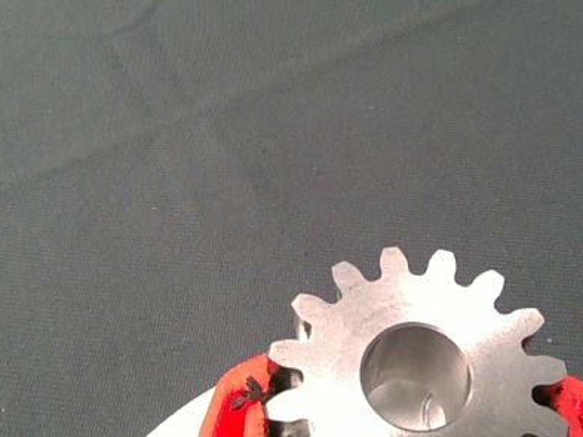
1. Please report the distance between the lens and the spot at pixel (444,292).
86 millimetres from the camera.
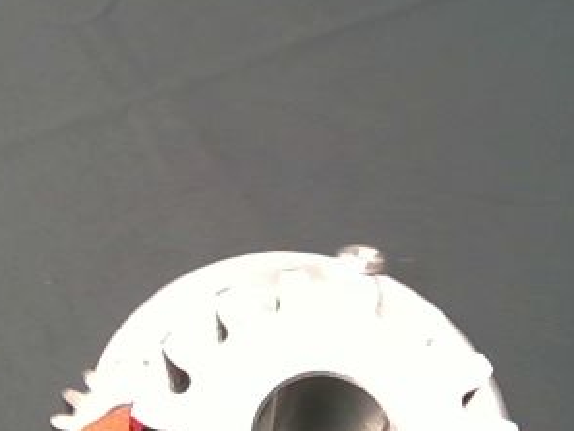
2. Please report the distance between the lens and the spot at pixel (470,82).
350 millimetres from the camera.
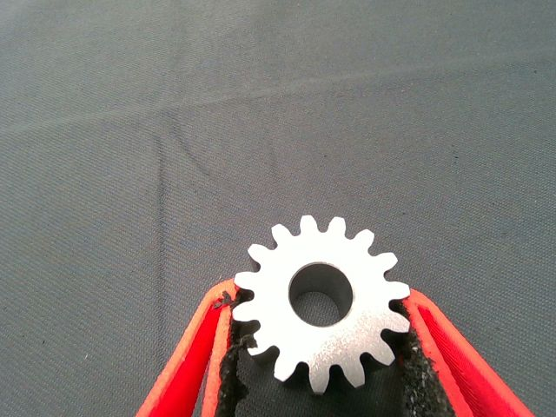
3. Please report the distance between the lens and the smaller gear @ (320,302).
100 millimetres from the camera.
